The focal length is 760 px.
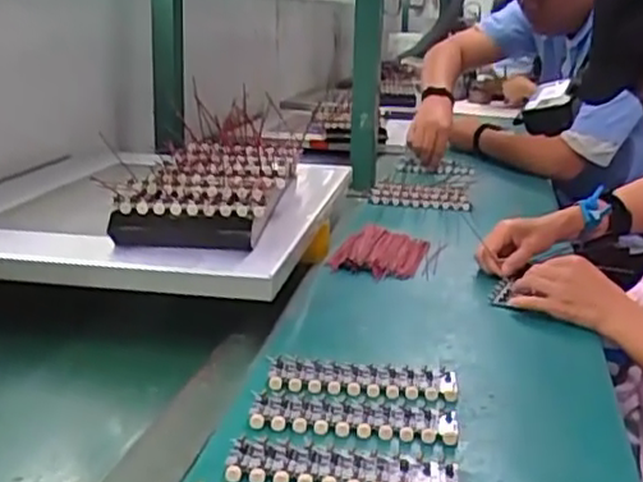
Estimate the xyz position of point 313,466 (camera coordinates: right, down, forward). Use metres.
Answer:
(-0.005, 0.152, 0.511)

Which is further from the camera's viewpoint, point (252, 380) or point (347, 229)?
point (347, 229)

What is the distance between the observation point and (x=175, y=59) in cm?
137.4

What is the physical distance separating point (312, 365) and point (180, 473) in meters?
0.166

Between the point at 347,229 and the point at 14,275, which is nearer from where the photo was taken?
the point at 14,275

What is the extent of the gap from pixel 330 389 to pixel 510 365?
17.3 cm

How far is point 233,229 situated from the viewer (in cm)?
75.1

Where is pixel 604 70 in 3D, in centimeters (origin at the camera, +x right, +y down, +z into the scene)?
(24.8, -14.9, 65.3)

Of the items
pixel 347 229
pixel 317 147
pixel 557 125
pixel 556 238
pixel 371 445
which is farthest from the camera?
pixel 317 147

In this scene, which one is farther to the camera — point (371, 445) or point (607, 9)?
point (607, 9)

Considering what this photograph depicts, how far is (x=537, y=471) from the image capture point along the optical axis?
0.525 m

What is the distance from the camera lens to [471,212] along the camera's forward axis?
1.203 m

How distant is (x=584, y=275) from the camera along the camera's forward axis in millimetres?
754

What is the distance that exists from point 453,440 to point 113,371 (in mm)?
310

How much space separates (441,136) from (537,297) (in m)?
0.742

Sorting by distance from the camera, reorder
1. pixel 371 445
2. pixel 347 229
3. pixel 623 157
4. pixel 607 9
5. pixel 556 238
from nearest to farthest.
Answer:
pixel 371 445
pixel 607 9
pixel 556 238
pixel 347 229
pixel 623 157

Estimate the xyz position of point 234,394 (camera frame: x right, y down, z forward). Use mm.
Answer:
(-70, 124, 617)

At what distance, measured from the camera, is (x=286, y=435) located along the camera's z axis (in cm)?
55.0

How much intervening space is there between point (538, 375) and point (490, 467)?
156 mm

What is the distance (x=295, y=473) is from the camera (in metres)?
0.501

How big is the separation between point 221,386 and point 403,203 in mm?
660

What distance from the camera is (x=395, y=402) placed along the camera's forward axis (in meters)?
0.598

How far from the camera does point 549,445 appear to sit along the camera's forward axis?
553mm
